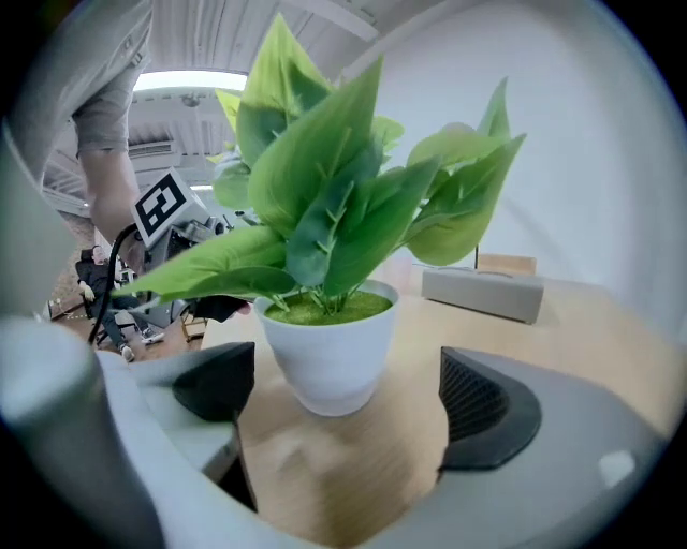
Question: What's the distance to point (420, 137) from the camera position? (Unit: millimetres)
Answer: approximately 739 millimetres

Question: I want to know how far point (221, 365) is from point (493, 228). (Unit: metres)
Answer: approximately 0.93 metres

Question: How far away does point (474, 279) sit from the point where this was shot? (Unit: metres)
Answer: approximately 0.25 metres

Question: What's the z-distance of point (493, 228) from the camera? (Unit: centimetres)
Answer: approximately 57 centimetres

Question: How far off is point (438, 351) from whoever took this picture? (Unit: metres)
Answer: approximately 0.17 metres

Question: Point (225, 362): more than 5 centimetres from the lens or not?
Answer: yes

